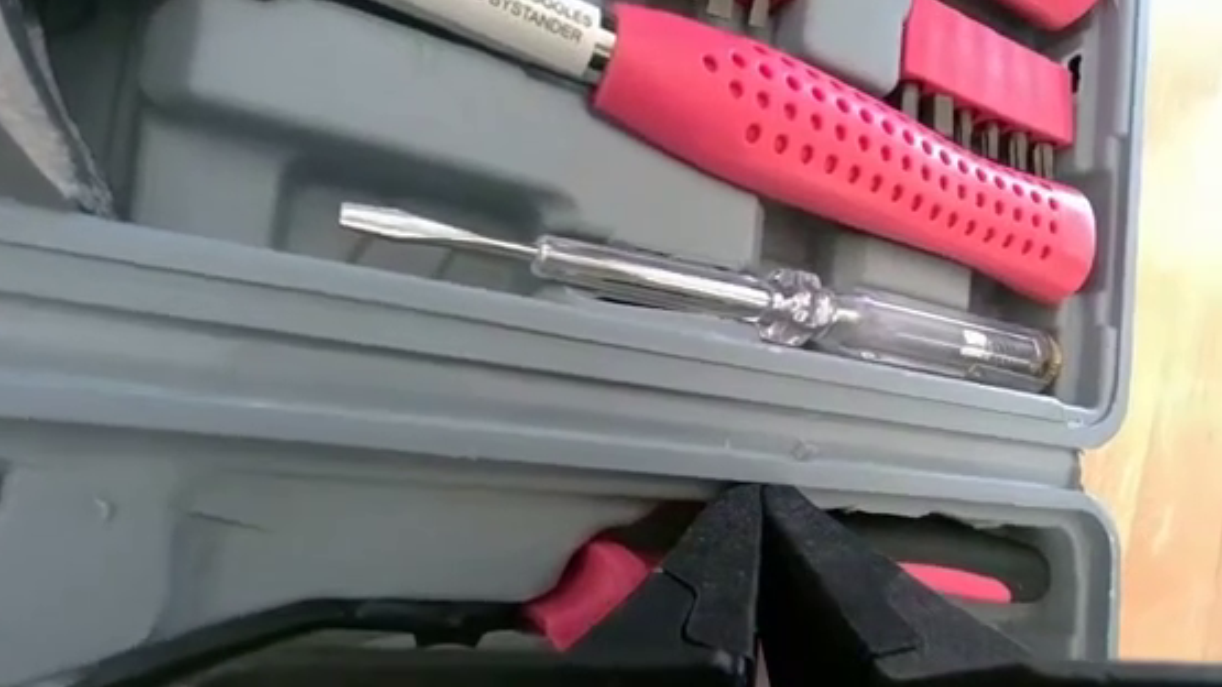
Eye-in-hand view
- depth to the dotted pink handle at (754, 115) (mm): 105
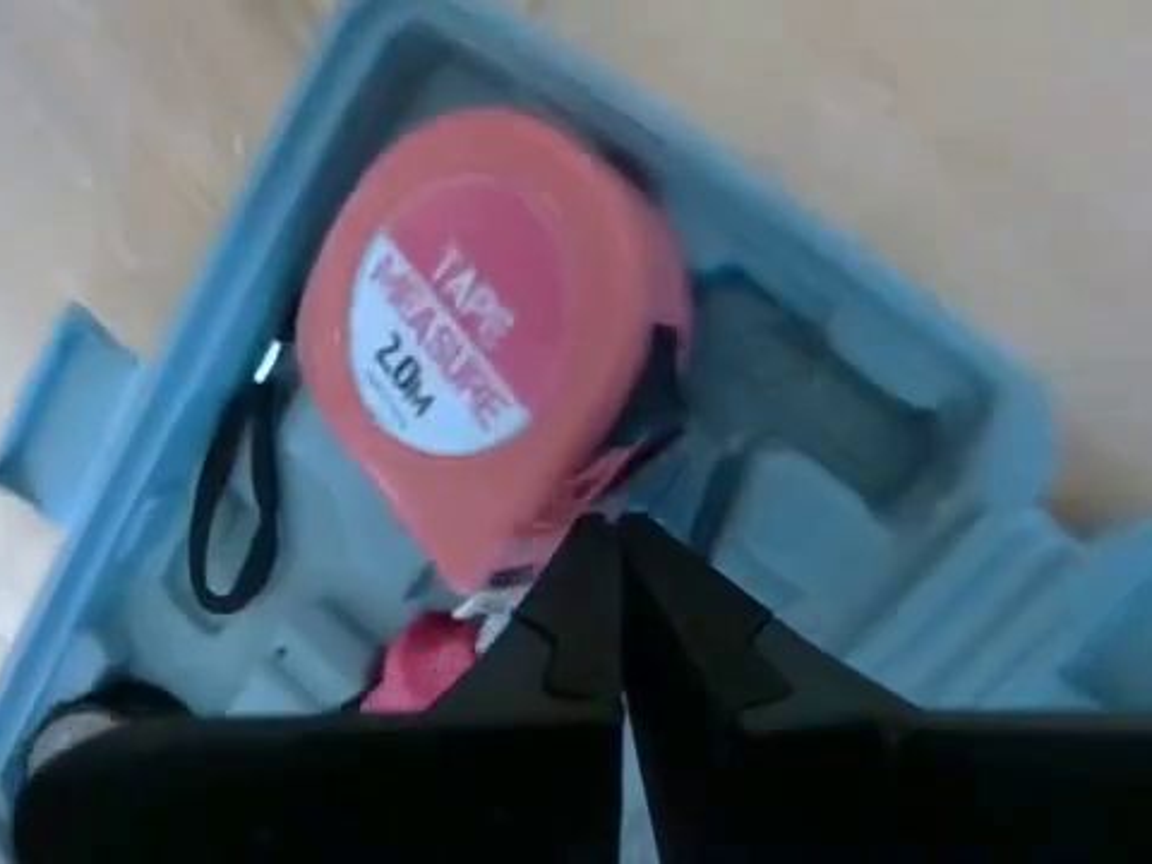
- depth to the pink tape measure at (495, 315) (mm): 106
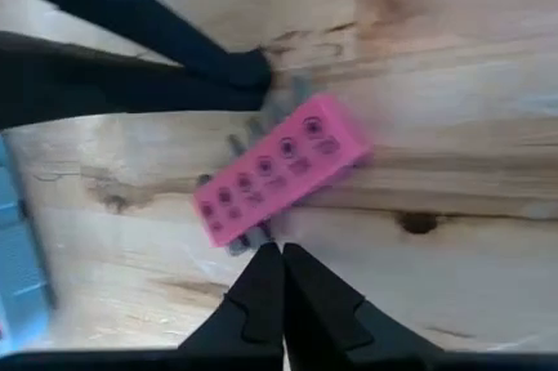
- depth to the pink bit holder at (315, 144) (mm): 100
